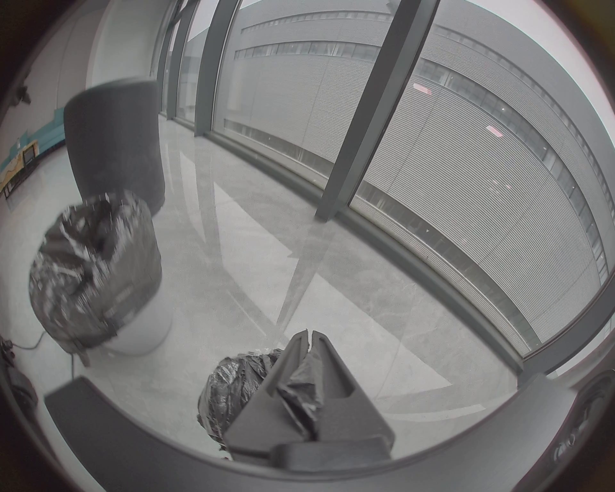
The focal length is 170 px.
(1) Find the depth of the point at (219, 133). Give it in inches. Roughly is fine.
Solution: 45
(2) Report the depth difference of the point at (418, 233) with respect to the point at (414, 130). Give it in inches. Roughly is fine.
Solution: 6
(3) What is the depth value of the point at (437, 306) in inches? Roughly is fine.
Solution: 21
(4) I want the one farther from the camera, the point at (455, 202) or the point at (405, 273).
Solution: point at (405, 273)
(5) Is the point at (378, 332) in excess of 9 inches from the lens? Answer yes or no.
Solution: Yes
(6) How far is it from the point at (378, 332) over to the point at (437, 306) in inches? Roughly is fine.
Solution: 14
